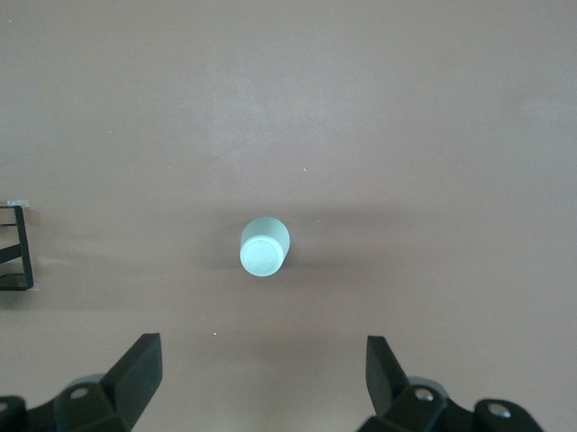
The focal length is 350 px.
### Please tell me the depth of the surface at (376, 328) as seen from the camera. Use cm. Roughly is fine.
That's 56 cm.

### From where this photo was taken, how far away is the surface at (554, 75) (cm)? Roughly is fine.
49 cm.

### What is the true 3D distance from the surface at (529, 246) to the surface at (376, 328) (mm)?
Roughly 270 mm in a straight line.

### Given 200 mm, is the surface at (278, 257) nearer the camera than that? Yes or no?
no

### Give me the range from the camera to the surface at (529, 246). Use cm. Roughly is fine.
It's about 54 cm away.

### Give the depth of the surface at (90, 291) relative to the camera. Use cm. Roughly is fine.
The depth is 55 cm.

